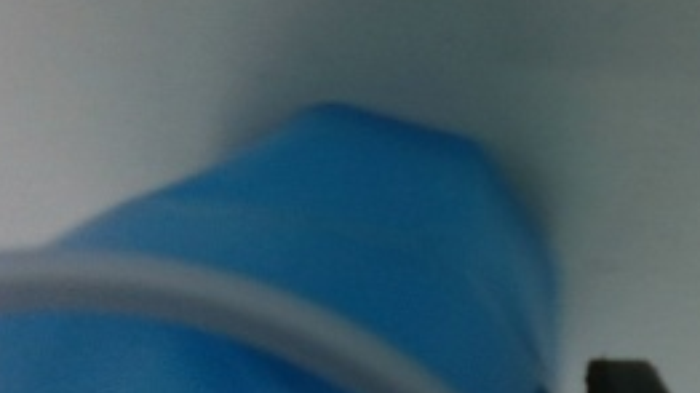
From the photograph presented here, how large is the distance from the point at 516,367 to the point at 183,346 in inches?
1.76

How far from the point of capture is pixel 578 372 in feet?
0.536

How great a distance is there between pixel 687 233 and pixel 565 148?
0.066ft

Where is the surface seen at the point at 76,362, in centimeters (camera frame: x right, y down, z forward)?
(-3.6, 2.2, 16.5)

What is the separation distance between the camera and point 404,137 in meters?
0.156

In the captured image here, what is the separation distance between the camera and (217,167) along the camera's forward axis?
6.35 inches

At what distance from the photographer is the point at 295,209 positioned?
157mm

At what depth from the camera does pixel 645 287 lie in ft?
0.517

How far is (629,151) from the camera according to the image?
15.2 cm

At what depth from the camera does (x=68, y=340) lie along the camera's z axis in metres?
0.166

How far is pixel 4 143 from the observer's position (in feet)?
0.537

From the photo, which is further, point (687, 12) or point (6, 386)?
point (6, 386)

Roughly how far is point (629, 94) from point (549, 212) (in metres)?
0.019

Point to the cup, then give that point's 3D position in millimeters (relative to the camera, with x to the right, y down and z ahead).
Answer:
(313, 282), at (-4, 11, 153)

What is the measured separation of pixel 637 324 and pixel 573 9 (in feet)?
0.144

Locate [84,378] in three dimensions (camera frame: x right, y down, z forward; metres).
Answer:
(-0.034, 0.024, 0.165)
